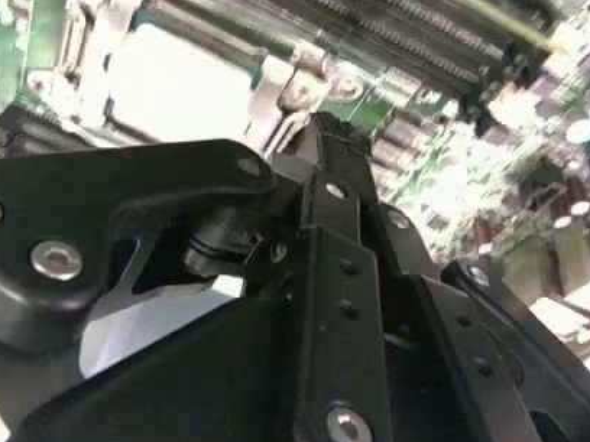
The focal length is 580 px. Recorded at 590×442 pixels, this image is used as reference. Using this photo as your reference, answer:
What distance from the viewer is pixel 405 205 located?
0.21 metres

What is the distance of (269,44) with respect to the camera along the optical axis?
0.17m

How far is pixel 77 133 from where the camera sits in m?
0.21

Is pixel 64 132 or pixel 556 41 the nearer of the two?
pixel 556 41

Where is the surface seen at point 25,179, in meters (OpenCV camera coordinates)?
(-0.037, -0.006, 0.078)

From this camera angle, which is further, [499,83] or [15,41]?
[15,41]

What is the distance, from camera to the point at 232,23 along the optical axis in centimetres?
16.6

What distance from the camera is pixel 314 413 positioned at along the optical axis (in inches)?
2.49

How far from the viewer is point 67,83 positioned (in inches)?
7.52

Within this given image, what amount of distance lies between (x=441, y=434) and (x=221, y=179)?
0.174 ft

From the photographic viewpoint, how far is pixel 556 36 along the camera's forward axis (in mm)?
139

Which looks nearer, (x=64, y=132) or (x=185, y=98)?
(x=185, y=98)

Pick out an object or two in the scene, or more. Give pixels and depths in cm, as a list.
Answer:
- cpu cover [84,25]: 17.2 cm

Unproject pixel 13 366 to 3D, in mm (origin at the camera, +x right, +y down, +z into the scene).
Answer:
(-33, 17, 67)

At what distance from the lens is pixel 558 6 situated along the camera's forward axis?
0.15 metres

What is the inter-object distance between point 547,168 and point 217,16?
0.12m
